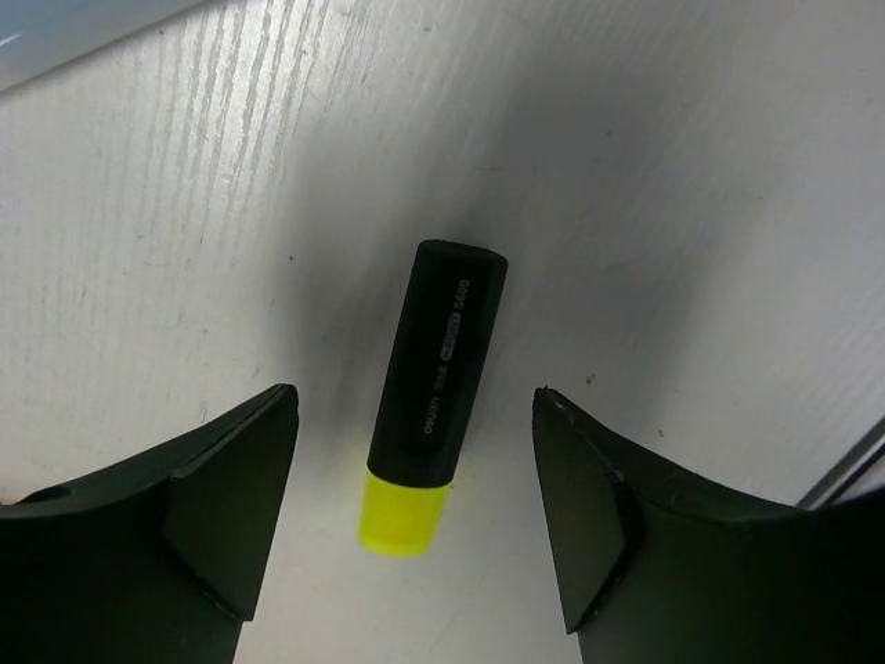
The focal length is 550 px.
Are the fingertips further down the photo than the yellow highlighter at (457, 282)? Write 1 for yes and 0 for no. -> 1
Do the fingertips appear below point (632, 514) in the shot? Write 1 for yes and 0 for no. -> 0
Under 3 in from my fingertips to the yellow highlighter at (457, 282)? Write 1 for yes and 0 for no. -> 1
